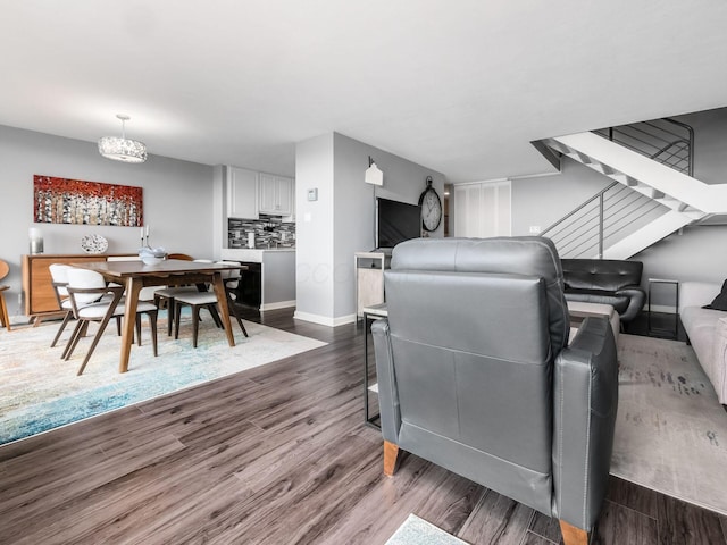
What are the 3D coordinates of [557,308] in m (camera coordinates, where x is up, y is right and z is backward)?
(-0.11, 0.58, -1.04)

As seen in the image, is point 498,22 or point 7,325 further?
point 7,325

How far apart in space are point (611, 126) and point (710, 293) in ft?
6.69

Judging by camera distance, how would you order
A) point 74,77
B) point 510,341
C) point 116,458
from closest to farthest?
point 510,341 → point 116,458 → point 74,77

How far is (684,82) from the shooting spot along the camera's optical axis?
2.88 metres

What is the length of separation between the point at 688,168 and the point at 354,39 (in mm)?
4735

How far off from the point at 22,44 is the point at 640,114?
17.5 feet

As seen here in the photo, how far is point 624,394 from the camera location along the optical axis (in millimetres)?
2131

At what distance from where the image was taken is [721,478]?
4.45 feet

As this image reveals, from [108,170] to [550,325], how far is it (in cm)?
590

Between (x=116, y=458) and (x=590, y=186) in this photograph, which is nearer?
(x=116, y=458)

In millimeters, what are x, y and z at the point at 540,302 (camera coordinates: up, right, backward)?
(-84, 491, -954)

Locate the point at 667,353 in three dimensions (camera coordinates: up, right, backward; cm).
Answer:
(-69, 256, -290)

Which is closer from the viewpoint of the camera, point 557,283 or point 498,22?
point 557,283

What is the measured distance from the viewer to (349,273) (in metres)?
4.38

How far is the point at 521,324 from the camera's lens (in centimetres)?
98

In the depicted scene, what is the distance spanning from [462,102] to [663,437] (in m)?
3.00

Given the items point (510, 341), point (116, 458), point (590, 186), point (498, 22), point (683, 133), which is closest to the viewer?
point (510, 341)

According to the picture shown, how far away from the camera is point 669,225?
4.45 m

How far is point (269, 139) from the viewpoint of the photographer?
4.44 m

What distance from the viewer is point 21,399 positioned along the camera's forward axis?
2104 millimetres

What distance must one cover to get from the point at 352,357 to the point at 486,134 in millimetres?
3224

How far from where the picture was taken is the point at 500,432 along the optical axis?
1102mm
